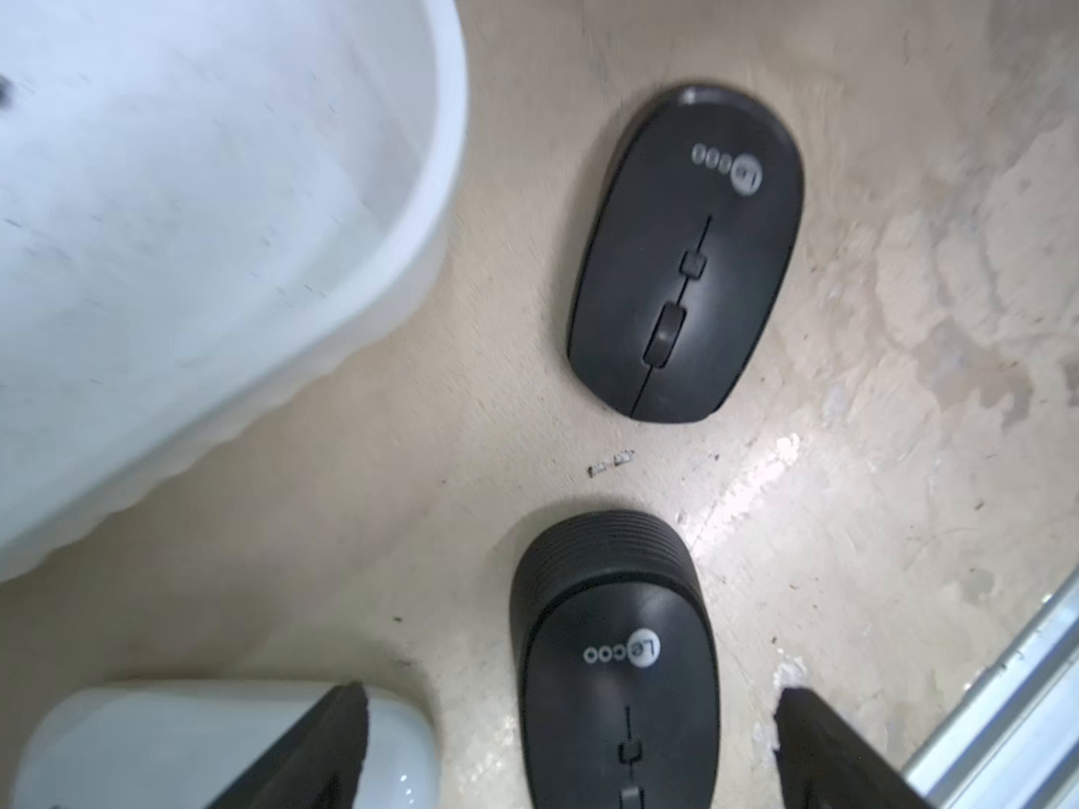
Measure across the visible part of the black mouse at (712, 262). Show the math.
Actual span: about 5.0 cm
Edge pixels: (594, 226), (780, 284)
Span in the image = sqrt((780 - 594)^2 + (284 - 226)^2) = 195 px
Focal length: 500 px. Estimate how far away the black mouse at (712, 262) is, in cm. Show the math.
Depth = focal length * actual span / span in the image = 500 * 5.0 / 195 = 12.8 cm
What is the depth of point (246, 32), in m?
0.137
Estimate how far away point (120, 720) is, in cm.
12.7
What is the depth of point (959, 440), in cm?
16.7
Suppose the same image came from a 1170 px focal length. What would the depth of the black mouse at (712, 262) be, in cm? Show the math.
Depth = focal length * actual span / span in the image = 1170 * 5.0 / 195 = 30.0 cm
